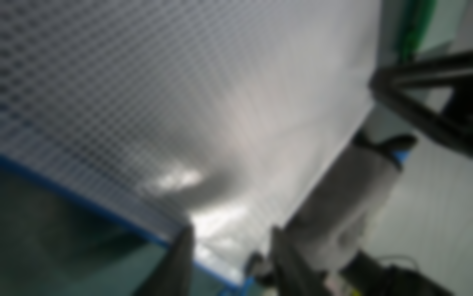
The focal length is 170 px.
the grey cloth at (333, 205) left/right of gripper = right
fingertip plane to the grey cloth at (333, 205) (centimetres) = 5.3
